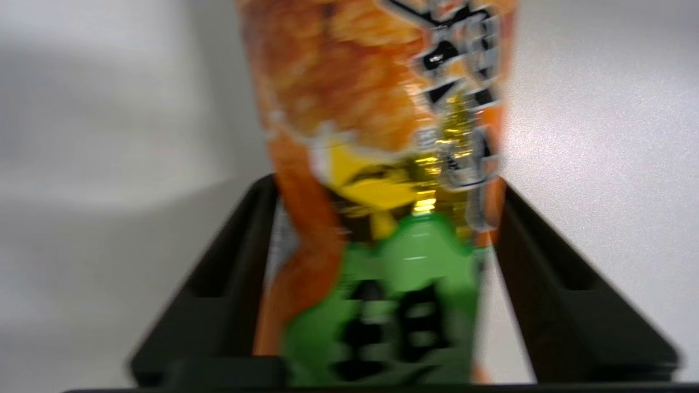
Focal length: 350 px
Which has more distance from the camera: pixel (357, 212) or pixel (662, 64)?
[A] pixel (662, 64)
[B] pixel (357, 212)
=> [A] pixel (662, 64)
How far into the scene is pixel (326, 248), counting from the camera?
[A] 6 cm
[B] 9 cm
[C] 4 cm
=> [B] 9 cm
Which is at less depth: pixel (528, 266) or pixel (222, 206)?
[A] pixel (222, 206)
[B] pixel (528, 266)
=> [B] pixel (528, 266)
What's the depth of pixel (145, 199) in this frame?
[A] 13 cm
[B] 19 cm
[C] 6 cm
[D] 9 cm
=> [A] 13 cm
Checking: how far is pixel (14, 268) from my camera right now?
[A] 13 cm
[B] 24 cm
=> [A] 13 cm
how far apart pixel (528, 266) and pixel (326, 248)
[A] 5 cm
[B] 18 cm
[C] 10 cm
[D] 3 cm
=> [A] 5 cm
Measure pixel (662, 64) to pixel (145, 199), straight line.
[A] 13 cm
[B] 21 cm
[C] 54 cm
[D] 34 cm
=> [B] 21 cm
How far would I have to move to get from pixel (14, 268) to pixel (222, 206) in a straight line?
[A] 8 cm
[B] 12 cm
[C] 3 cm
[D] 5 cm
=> [A] 8 cm
